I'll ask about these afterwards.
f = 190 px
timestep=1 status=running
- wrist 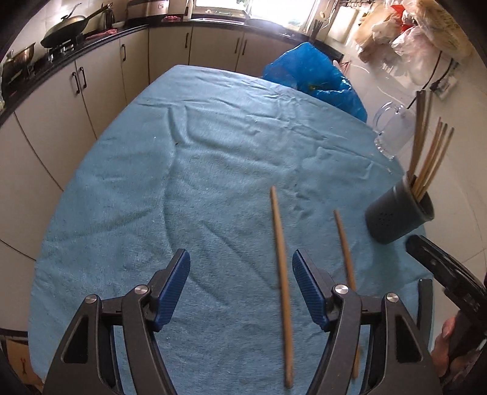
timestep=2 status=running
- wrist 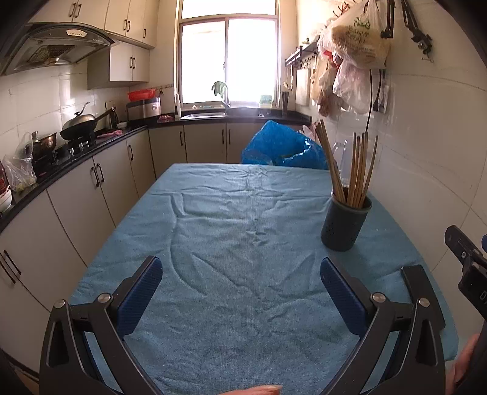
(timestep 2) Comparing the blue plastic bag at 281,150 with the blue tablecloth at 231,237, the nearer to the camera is the blue tablecloth.
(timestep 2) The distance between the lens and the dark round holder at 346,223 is 0.284 meters.
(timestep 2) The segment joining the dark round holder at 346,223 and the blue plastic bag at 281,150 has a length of 0.697 meters.
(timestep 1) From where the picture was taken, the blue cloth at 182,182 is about 0.212 meters away.
